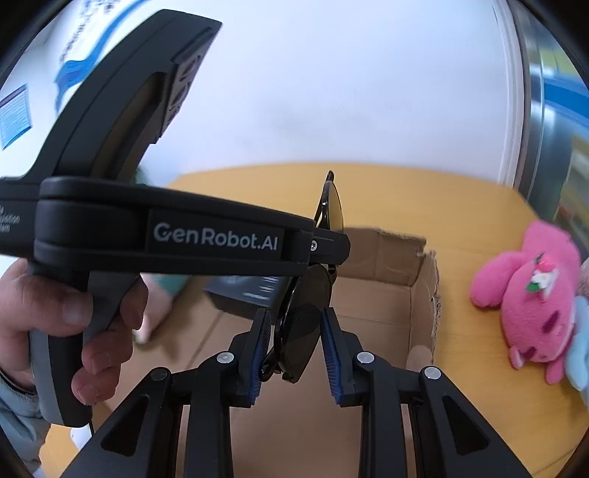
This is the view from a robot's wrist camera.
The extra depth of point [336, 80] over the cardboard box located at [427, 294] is 29.4 cm.
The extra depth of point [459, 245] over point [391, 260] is 4.4 cm.
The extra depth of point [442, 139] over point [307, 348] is 37.3 cm.
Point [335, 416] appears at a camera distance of 18.2 cm.
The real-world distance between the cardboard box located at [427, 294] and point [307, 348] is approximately 15.0 cm.
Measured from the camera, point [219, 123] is 70.6 cm away.
